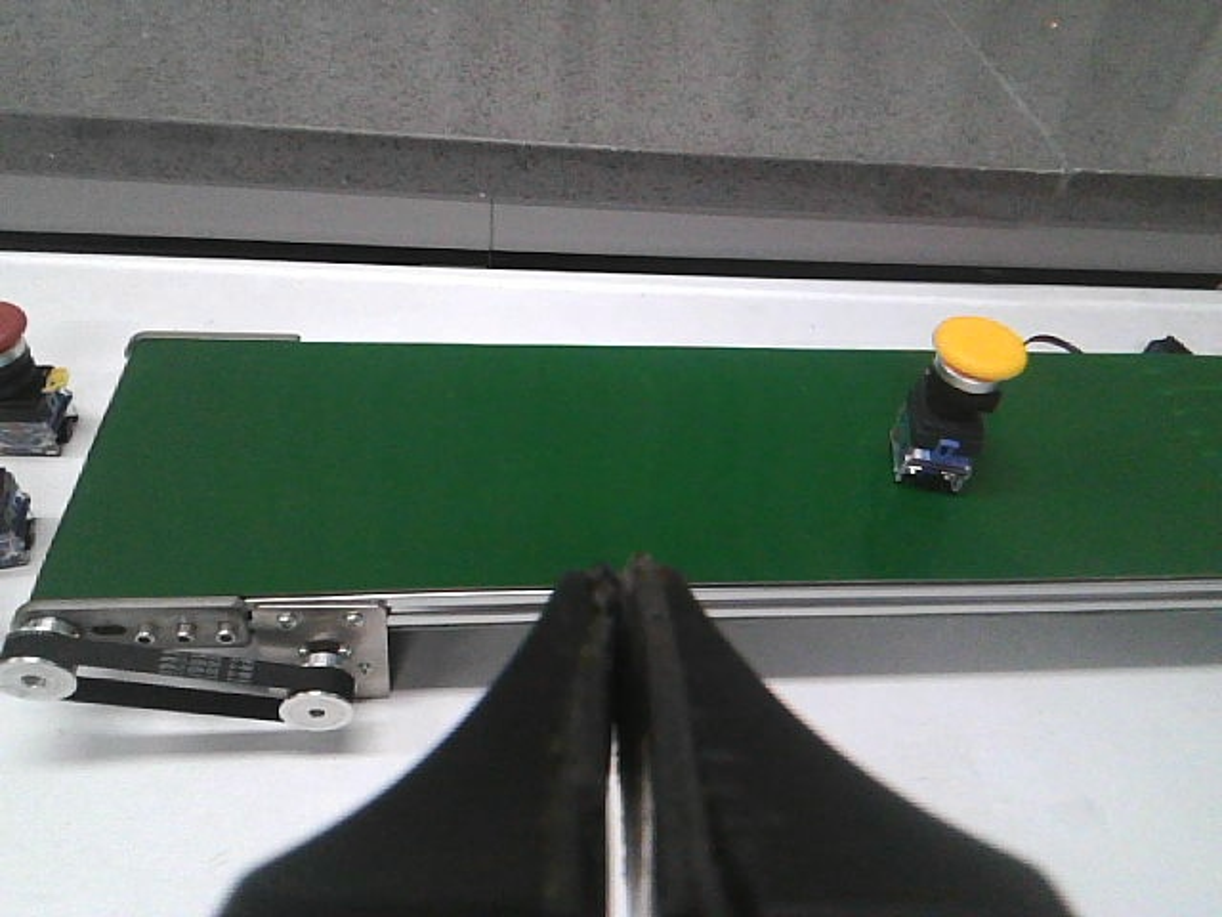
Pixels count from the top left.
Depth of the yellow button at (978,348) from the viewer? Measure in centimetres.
40.3 cm from the camera.
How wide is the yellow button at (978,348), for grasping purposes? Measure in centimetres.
That'd be about 3.7 cm.
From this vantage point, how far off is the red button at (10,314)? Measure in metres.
It's about 0.443 m away.
